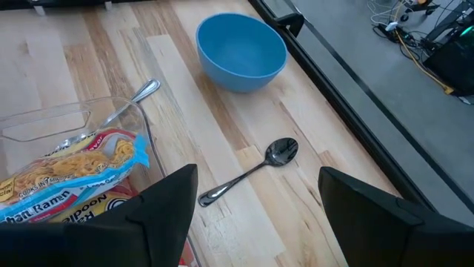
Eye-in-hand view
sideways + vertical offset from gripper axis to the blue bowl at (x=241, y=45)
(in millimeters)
Left 4 mm, up 53 mm.
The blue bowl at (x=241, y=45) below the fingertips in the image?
No.
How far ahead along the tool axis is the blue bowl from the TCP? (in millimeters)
Around 380 mm.
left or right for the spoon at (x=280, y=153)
Right.
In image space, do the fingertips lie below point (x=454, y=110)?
Yes.
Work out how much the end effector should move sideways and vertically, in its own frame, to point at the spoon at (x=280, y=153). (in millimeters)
Right 53 mm, down 96 mm.
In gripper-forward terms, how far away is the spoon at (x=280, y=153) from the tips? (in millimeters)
Around 230 mm.
